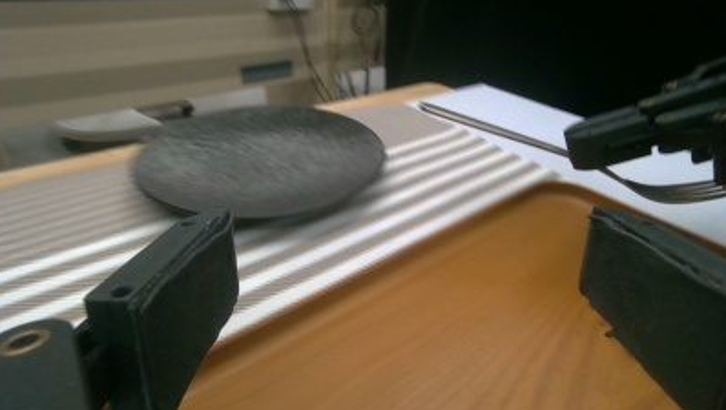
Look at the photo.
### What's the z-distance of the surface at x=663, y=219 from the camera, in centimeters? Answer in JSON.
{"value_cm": 31.9}

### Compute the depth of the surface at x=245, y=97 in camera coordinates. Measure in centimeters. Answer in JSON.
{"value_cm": 186.9}

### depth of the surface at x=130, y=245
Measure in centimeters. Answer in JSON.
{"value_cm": 26.3}

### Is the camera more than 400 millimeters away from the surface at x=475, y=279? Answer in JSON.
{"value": false}

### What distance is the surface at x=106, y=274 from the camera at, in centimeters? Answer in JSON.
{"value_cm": 24.0}

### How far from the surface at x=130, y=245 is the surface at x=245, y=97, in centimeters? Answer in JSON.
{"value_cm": 174.1}

